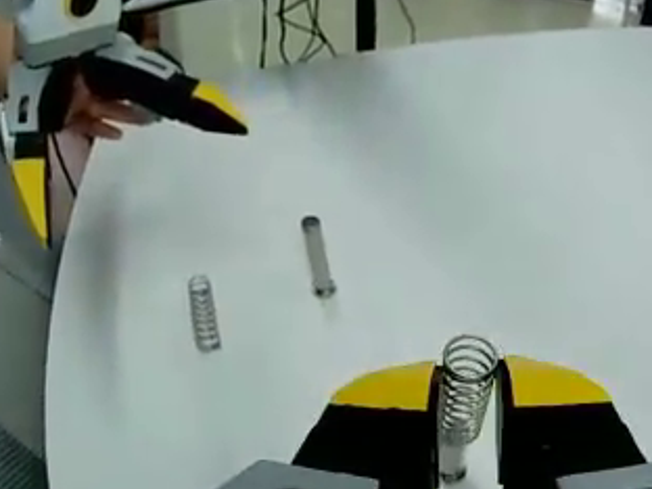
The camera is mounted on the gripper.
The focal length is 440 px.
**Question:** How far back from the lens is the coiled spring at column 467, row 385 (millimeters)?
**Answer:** Close to 121 millimeters.

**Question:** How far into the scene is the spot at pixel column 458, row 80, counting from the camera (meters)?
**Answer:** I'd say 0.523 meters.

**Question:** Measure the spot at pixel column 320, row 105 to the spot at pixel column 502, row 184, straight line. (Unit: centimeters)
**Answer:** Approximately 23.9 centimeters.

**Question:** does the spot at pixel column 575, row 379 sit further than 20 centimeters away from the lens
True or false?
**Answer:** False

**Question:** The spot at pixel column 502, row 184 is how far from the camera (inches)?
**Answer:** 13.8 inches.

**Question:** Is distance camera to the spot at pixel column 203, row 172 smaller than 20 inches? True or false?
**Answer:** True

